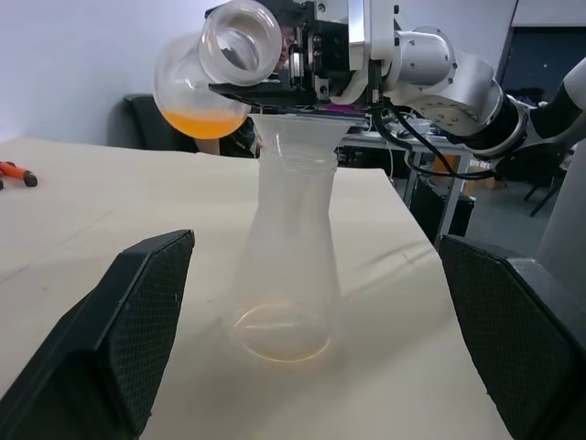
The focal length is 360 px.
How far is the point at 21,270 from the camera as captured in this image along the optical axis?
32.8cm

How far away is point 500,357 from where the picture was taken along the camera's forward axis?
7.2 cm

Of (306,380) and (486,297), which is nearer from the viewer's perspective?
(486,297)

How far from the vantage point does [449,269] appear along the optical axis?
0.317 feet

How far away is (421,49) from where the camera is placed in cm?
25.7

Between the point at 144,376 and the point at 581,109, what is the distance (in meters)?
0.373

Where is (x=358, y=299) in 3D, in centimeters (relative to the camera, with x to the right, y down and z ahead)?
(5.8, 7.0, 32.3)

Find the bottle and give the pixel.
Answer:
(285,266)

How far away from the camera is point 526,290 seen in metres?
0.066

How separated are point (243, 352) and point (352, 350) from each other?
7.9 centimetres

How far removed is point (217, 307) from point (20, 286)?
0.175 meters

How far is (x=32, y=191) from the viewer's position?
51.5 cm

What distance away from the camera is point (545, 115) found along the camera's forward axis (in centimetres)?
31.9

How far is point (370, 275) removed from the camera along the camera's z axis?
1.208 feet

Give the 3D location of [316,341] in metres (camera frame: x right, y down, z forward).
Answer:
(0.017, 0.088, 0.265)

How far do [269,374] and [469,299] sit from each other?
7.03 inches

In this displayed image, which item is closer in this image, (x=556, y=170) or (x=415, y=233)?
(x=556, y=170)

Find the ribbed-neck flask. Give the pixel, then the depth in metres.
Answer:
(215, 78), 0.224 metres

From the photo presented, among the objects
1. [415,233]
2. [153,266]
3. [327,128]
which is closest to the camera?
[153,266]
